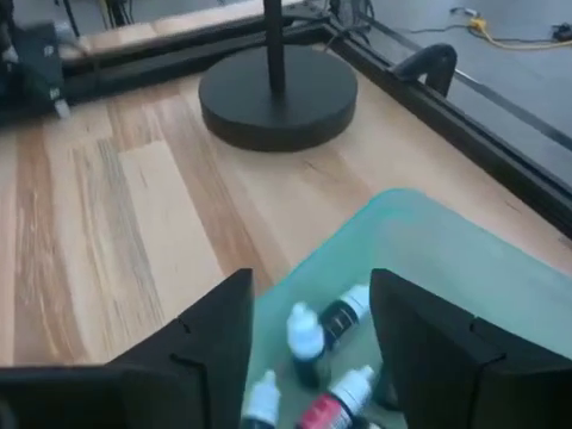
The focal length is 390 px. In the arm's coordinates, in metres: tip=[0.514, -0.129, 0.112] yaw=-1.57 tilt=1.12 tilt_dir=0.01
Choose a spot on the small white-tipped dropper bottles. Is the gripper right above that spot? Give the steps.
Small white-tipped dropper bottles: pixel (305, 336)
Going straight down, the gripper lands at: (302, 409)
Error right in the image ≈ 0.002 m
Error up in the image ≈ 0.023 m
Image right, in the arm's axes = (cos(yaw), sin(yaw)) = (cos(-1.57), sin(-1.57)) = (0.001, -1.000)
Image up, in the arm's axes = (-sin(yaw), cos(yaw)) = (1.000, 0.001)
Move = error right × image right + error up × image up = 0.002 × (0.001, -1.000) + 0.023 × (1.000, 0.001) = (0.023, -0.002) m
Goal = tip + move = (0.514, -0.129) + (0.023, -0.002) = (0.537, -0.131) m
Distance to move = √(0.023² + (-0.002)²) = 0.023 m
Lined up (within 0.02 m)? 0.023 ≥ 0.02, so no
